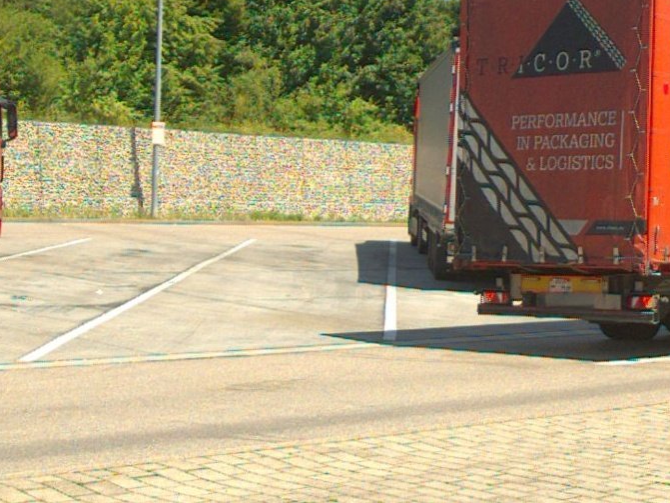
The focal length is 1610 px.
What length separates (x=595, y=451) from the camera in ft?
30.7

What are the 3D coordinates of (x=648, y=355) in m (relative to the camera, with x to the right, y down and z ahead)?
(3.35, 1.05, 17.07)

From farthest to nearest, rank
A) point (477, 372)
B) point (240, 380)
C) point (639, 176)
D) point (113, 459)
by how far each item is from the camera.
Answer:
point (639, 176) → point (477, 372) → point (240, 380) → point (113, 459)

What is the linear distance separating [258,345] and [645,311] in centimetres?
431

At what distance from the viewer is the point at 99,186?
47.7m

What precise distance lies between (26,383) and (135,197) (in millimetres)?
35023

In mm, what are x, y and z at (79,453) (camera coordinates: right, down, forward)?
(-1501, 1130, 9632)

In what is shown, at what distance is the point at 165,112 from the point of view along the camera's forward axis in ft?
171

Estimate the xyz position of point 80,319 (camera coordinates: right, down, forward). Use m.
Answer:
(-3.06, 0.78, 19.67)

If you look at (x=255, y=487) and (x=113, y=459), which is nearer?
(x=255, y=487)

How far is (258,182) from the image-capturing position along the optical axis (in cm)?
5180

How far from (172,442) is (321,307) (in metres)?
12.4

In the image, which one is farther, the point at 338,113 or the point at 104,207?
the point at 338,113

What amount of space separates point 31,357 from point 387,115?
43.7 metres

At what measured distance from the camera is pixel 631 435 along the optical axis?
32.7 ft

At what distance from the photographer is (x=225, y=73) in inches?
2218

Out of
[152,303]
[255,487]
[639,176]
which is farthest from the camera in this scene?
[152,303]

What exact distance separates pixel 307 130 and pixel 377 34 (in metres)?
5.91

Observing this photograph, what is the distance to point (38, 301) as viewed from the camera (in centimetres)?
2157

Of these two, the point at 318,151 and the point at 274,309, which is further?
the point at 318,151

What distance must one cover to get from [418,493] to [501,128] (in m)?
9.70

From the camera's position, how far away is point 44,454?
9.62 metres

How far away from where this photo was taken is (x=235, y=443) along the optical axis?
10.1 meters
